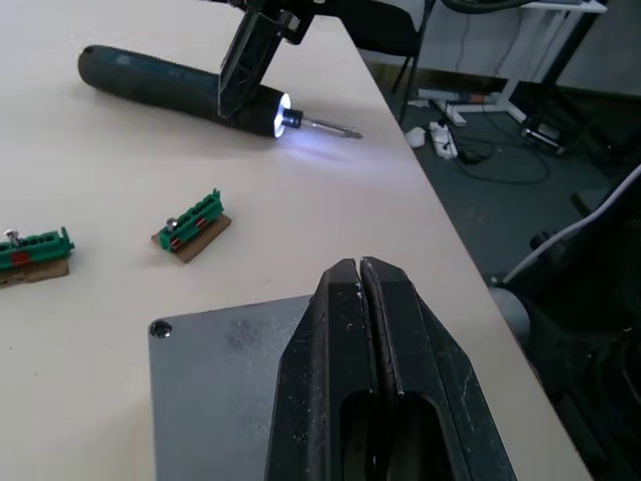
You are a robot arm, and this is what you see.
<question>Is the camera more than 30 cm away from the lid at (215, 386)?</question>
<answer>no</answer>
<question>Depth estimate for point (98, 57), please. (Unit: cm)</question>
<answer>31.2</answer>
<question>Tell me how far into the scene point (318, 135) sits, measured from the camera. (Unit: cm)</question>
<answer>34.7</answer>
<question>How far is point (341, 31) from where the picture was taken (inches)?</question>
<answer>20.7</answer>
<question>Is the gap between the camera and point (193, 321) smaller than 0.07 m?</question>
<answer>no</answer>
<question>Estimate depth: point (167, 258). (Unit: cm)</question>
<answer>23.3</answer>
